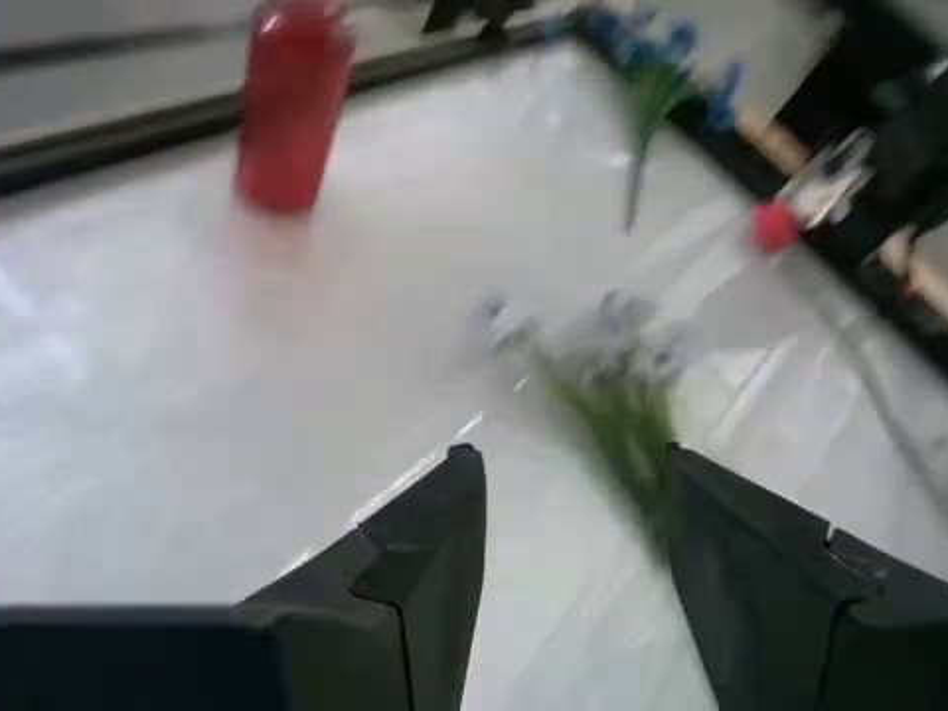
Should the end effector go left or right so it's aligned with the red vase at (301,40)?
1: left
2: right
1
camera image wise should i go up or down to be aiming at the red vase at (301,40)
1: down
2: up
2
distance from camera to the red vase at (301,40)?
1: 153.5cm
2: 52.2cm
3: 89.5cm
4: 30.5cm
4
